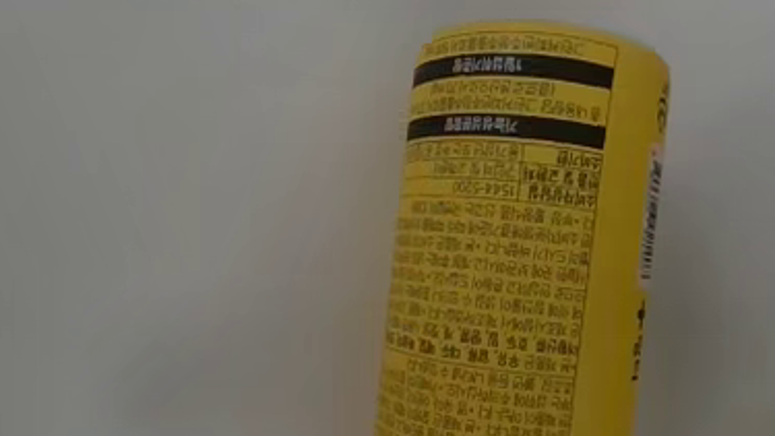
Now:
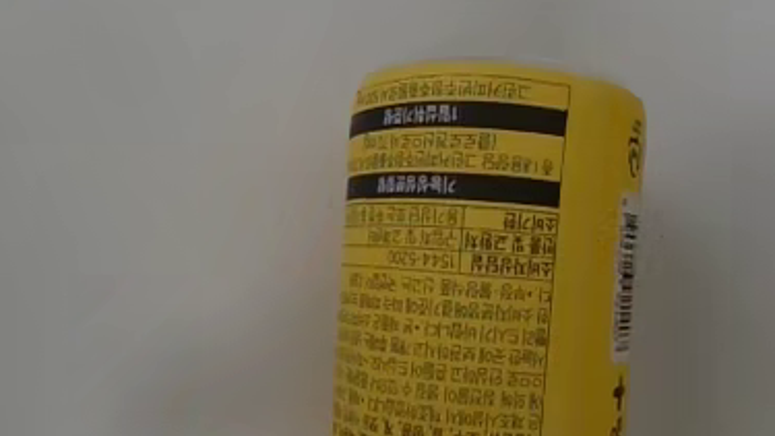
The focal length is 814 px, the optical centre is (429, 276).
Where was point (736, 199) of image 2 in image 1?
[731, 169]
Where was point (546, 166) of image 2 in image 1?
[594, 113]
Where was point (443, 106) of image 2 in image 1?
[508, 58]
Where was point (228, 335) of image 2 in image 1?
[280, 265]
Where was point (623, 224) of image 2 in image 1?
[652, 170]
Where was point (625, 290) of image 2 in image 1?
[650, 227]
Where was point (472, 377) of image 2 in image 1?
[525, 289]
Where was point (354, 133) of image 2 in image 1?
[420, 81]
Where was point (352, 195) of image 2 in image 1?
[417, 134]
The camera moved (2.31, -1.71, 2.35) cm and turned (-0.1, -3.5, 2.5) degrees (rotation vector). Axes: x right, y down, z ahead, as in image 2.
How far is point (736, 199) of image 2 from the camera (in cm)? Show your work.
Match in image 1: (731, 169)
Lens distortion: small
Corrected for the turn = (731, 169) rotated by (0.1, 3.5, -2.5) degrees = (784, 150)
Parallax in y = 150 − 199 = -49 px
Pixels from centre = 150 − 276 = -126 px
Depth = (focal length × move down − pixels from centre × move ahead) ÷ parallax = (814 × (-1.71) − (-126) × 2.35) ÷ (-49) = (-1391.94 − (-296.1)) ÷ (-49) = -1095.84 ÷ (-49) = 22.4 cm
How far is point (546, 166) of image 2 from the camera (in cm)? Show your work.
Match in image 1: (594, 113)
Lens distortion: small
Corrected for the turn = (594, 113) rotated by (0.1, 3.5, -2.5) degrees = (639, 101)
Parallax in x = 639 − 546 = 93 px
Pixels from centre = 639 − 429 = 210 px
Depth = (focal length × move right − pixels from centre × move ahead) ÷ parallax = (814 × 2.31 − 210 × 2.35) ÷ 93 = (1880.34 − 493.5) ÷ 93 = 1386.84 ÷ 93 = 14.9 cm
